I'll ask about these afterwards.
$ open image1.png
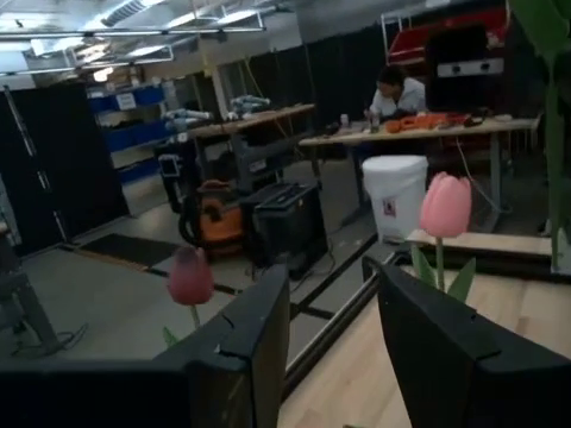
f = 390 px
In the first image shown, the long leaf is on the right.
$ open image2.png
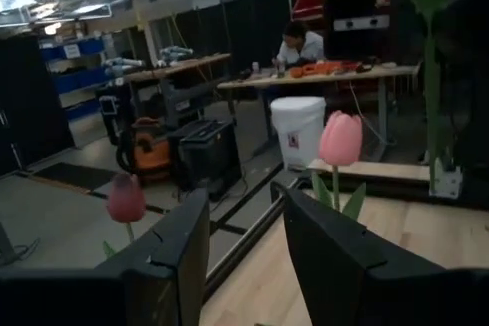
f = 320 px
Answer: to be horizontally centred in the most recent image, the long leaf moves left.
